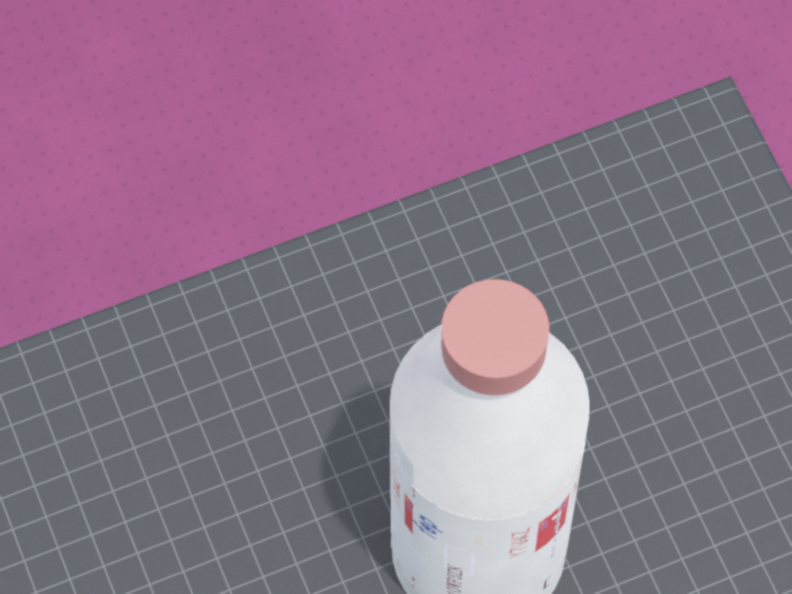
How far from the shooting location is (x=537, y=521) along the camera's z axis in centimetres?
80.5

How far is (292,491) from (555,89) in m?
0.83

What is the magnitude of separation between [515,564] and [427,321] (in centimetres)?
13.2

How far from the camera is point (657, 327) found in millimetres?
938

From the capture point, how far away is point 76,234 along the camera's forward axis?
5.469 ft

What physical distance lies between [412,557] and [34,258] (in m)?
0.84

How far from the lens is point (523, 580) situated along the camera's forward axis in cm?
85.3

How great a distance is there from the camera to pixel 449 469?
0.77 m

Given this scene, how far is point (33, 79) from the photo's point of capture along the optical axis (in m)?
1.71

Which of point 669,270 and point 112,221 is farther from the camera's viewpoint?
point 112,221

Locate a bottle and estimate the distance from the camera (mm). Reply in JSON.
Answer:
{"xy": [485, 448], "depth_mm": 762}

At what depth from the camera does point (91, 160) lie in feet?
5.54

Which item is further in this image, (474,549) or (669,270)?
(669,270)

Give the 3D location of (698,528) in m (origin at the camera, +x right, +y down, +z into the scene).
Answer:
(0.104, 0.079, 0.907)

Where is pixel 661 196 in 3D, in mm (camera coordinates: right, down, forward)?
(97, -37, 960)

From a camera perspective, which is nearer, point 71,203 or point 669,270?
point 669,270

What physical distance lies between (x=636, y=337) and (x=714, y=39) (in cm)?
81.8

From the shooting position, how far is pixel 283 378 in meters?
0.93
